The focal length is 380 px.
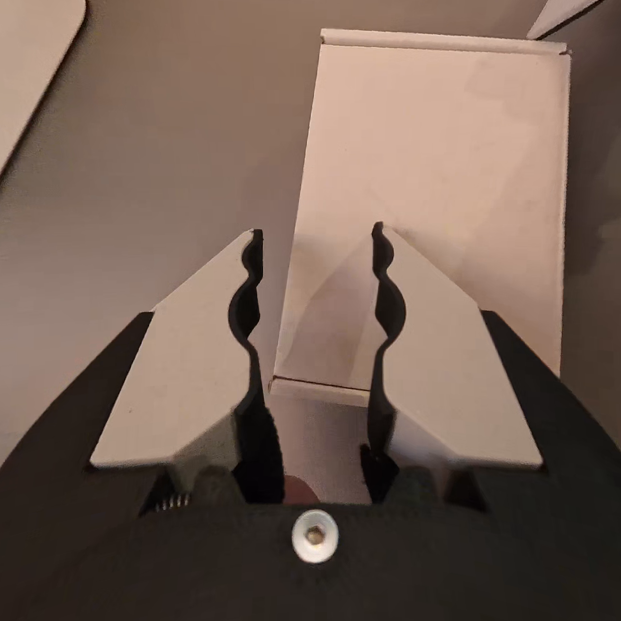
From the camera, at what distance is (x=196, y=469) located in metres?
0.068

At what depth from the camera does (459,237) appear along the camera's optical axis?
145 millimetres

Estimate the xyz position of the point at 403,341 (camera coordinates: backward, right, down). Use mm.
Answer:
(-85, 21, 6)

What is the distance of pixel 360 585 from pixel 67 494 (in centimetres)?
4.4

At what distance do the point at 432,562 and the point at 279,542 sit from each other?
1.9 centimetres

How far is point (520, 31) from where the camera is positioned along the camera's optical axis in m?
0.200

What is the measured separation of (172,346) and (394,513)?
55mm

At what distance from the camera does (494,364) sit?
0.260ft

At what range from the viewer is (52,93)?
230 millimetres

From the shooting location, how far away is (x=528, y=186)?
14.3cm

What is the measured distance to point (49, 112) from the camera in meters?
0.230

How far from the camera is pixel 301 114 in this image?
212 mm

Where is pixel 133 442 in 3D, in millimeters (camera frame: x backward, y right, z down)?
(-68, -29, 22)

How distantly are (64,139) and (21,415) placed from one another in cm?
16.2

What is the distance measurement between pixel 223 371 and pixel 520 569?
5.6 centimetres

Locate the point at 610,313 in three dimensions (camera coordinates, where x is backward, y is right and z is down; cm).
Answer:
(-18.9, 15.1, 0.0)

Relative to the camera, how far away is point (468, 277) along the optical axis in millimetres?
143

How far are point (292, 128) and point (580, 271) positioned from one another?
0.173 metres
